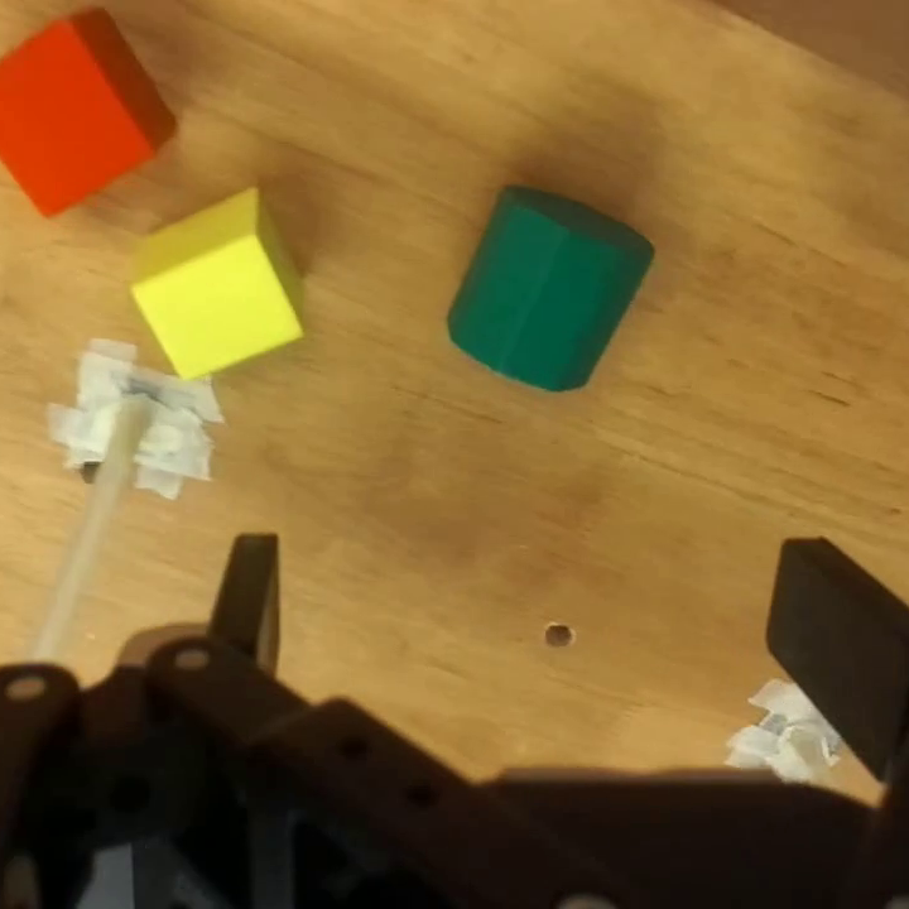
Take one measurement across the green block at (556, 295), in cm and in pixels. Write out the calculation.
Real size: about 3.8 cm
Endpoints: (473, 258), (619, 323)
Size in the image = sqrt((619 - 473)^2 + (323 - 258)^2) = 160 px
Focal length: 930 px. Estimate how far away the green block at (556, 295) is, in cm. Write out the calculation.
Depth = focal length * real size / size in the image = 930 * 3.8 / 160 = 22.1 cm
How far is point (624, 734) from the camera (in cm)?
33.1
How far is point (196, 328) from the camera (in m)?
0.226
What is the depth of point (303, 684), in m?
0.321
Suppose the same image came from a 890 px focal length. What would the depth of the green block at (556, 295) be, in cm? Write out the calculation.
Depth = focal length * real size / size in the image = 890 * 3.8 / 160 = 21.1 cm
